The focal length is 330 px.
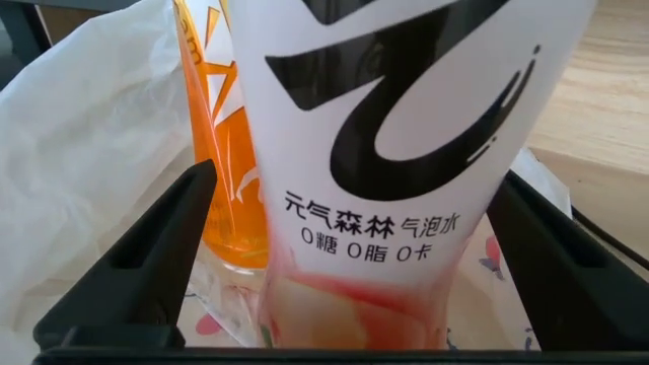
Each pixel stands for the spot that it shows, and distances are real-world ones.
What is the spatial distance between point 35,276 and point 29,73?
0.081 meters

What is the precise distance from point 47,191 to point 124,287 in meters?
0.101

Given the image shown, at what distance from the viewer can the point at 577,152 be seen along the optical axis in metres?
0.311

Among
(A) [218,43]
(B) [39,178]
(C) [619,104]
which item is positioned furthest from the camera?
(C) [619,104]

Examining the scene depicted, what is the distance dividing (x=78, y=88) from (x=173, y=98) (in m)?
0.045

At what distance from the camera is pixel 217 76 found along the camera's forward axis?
0.372 ft

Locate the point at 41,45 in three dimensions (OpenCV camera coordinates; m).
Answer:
(-0.363, -0.181, 0.425)

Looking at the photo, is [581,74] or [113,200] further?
[581,74]

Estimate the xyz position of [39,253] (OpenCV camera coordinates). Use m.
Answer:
(-0.114, 0.028, 0.133)

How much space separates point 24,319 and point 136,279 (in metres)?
0.096

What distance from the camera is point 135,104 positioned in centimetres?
16.9

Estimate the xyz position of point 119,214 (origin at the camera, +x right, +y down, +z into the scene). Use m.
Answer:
(-0.101, 0.015, 0.165)

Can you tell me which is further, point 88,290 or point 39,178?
point 39,178

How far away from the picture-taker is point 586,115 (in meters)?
0.296

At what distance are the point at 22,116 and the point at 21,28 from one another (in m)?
0.409

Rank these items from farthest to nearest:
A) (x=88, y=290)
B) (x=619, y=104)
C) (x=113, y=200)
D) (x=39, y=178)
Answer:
(x=619, y=104), (x=113, y=200), (x=39, y=178), (x=88, y=290)

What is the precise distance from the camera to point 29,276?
130 millimetres

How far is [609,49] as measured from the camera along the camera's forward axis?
26.7 cm

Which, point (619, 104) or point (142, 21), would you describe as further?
point (619, 104)

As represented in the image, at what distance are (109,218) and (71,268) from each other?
0.027 meters

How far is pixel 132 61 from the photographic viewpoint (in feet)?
0.521

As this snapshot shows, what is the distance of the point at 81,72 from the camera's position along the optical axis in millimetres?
143

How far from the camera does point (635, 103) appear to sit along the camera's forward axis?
0.276 metres
